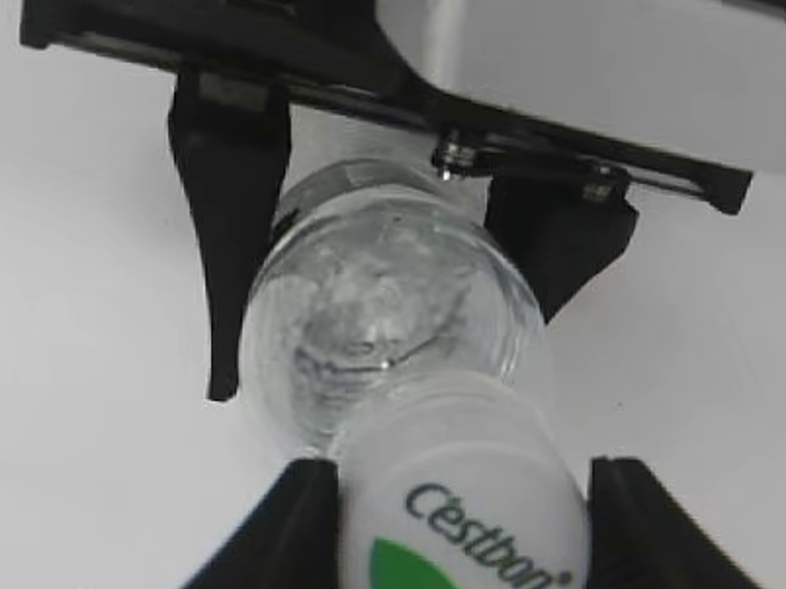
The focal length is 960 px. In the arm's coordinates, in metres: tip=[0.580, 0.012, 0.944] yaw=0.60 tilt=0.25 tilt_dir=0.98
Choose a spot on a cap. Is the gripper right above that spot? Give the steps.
Cap: at (460, 560)
Where the gripper would land: (466, 533)
Offset right in the picture: about -0.002 m
Offset up in the picture: about -0.001 m
Picture right, in the arm's axes = (cos(yaw), sin(yaw)) = (cos(0.60), sin(0.60)) = (0.825, 0.565)
Picture up, in the arm's axes = (-sin(yaw), cos(yaw)) = (-0.565, 0.825)
Move = offset right * picture right + offset up * picture up = -0.002 * (0.825, 0.565) + (-0.001) * (-0.565, 0.825) = (-0.001, -0.002) m
Goal = tip + move = (0.580, 0.012) + (-0.001, -0.002) = (0.579, 0.010) m
Length of the move = sqrt((-0.001)^2 + (-0.002)^2) = 0.002 m
Lined up (within 0.02 m)? 0.002 < 0.02, so yes
